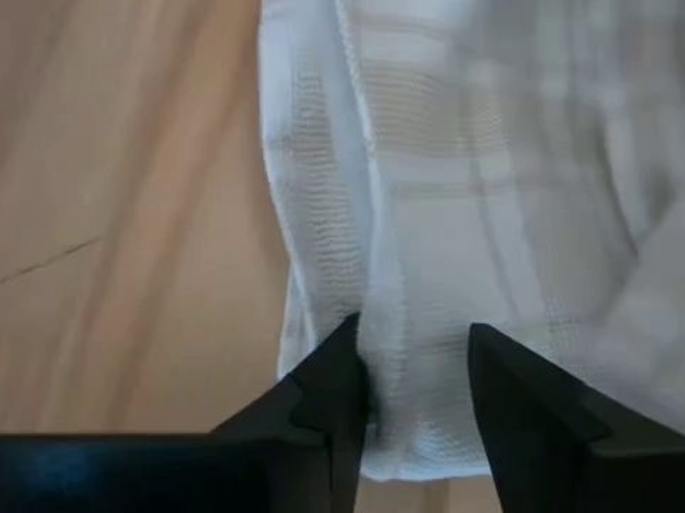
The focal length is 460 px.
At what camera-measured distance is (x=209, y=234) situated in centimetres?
11.0

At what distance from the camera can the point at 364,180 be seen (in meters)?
0.111

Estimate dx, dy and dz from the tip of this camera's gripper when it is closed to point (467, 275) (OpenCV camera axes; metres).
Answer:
(0.013, -0.014, 0.005)

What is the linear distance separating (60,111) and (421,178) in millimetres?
83

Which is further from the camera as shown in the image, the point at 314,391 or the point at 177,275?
the point at 177,275

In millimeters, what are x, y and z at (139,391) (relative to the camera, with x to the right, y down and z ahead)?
(-43, 28, 100)

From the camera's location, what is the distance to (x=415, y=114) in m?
0.117

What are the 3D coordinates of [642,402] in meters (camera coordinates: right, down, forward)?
(0.079, 0.038, 0.115)

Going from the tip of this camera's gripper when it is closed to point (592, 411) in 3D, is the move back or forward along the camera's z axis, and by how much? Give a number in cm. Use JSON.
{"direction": "back", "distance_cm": 4.5}

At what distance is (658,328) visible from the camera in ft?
0.392

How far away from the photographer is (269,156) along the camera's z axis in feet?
0.361

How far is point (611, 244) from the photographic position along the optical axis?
12.5 cm

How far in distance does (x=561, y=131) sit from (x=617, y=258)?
40 millimetres

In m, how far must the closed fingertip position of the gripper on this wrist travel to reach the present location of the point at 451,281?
0.016

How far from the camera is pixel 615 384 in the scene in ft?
0.380

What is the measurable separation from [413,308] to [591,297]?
0.054 m

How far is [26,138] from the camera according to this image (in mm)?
104

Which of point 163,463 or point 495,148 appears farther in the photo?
point 495,148

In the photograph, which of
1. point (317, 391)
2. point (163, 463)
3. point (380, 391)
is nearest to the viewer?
point (163, 463)

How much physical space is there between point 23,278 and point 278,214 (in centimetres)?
5.3

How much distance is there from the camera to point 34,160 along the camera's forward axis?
0.338 feet

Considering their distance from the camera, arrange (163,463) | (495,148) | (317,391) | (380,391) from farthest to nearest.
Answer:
(495,148)
(380,391)
(317,391)
(163,463)

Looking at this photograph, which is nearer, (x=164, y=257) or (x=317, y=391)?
(x=317, y=391)

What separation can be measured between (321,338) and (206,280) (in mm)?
30

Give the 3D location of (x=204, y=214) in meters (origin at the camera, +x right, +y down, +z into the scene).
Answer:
(-0.032, -0.010, 0.110)

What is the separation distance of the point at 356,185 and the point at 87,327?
0.066 meters

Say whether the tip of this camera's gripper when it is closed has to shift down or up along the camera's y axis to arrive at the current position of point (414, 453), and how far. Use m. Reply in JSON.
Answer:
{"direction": "down", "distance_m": 0.024}
